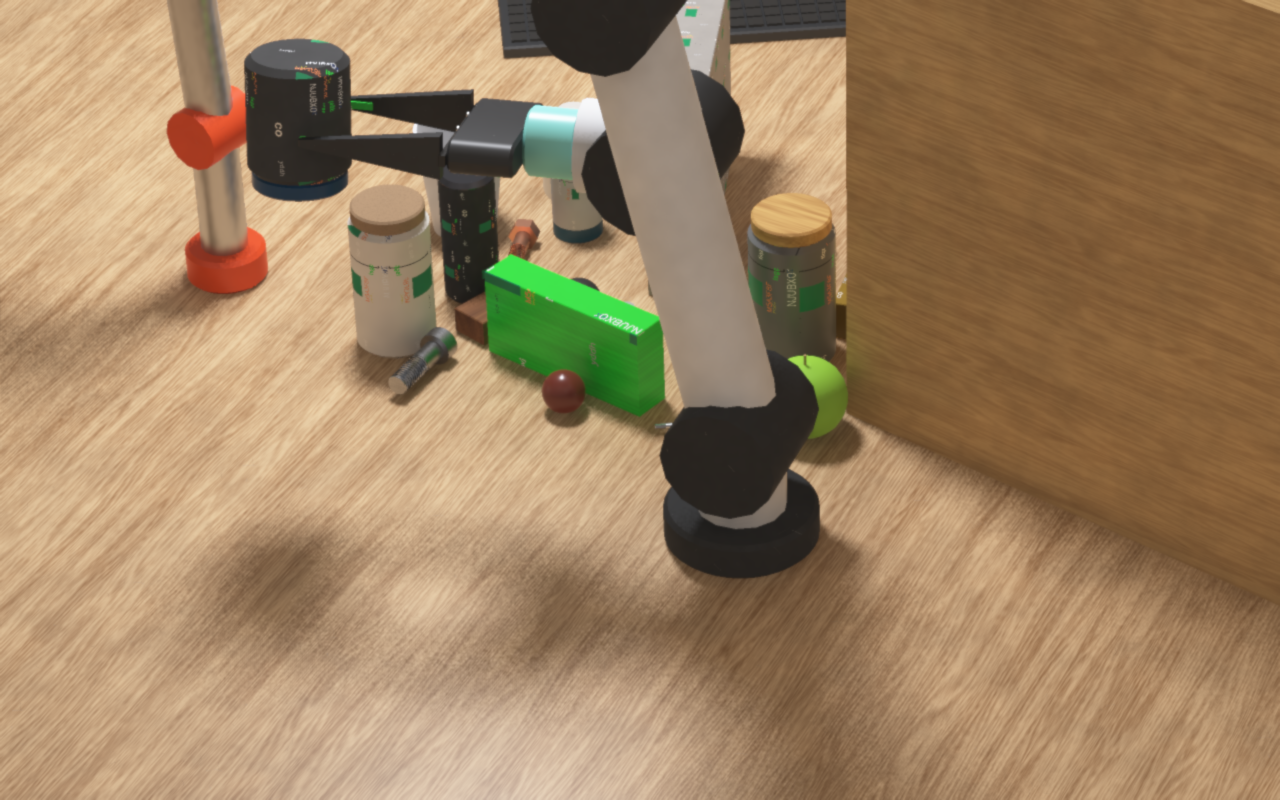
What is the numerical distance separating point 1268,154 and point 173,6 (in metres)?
1.068

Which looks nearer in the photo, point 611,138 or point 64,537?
point 611,138

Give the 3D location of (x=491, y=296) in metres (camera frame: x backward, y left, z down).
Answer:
(-3.715, 0.136, -0.095)

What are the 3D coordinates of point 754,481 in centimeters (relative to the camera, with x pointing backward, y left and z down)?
(-339.8, -9.6, 6.8)

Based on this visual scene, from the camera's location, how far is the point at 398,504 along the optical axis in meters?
3.561

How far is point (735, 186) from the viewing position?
3.983 meters

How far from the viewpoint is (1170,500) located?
3433mm

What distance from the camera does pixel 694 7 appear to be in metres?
3.879

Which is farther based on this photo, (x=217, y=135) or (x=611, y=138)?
(x=217, y=135)

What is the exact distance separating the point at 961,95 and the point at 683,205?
26.3cm

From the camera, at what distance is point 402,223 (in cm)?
366.8

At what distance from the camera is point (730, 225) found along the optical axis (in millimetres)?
3347

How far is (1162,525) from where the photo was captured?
345.3 centimetres

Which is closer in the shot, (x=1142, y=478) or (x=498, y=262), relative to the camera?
(x=1142, y=478)

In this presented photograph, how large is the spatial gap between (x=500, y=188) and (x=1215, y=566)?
2.981 ft

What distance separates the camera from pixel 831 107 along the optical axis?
410.3 cm

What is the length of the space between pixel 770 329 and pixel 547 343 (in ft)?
0.668

